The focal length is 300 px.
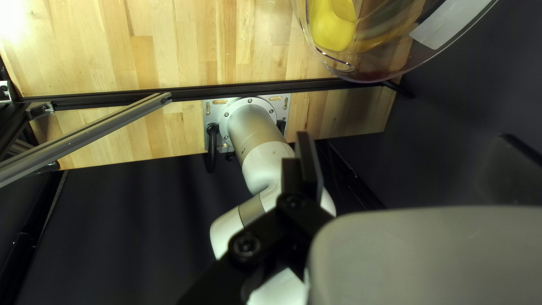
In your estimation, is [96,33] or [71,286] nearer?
[96,33]

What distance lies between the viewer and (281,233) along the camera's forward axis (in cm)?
9.7

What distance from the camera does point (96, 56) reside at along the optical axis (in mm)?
491

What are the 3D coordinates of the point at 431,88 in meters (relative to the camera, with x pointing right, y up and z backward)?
(0.357, 0.136, -0.655)

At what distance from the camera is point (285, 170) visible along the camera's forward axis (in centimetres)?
12.5

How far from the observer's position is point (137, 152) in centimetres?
61.1

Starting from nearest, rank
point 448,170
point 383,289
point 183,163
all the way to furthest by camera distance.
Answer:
point 383,289 < point 448,170 < point 183,163

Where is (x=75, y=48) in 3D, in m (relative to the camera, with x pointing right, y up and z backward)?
(-0.307, 0.163, -0.475)

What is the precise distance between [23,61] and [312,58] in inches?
19.58

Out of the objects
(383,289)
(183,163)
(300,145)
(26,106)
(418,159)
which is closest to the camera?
(383,289)

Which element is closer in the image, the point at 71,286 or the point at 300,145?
the point at 300,145

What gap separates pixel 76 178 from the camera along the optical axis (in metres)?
0.863

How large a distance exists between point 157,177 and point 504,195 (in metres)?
0.865

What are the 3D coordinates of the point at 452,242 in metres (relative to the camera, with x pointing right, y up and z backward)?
(0.043, -0.021, -0.069)

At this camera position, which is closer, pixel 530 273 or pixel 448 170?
pixel 530 273

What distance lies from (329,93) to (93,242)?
25.21 inches

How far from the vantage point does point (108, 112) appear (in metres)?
0.541

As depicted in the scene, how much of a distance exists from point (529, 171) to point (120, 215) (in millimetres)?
818

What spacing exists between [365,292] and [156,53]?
1.769 feet

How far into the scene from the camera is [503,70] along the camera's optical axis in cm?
51.5

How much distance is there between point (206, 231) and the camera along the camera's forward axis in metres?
0.732

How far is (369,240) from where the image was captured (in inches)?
2.77

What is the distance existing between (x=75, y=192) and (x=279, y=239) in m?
0.899
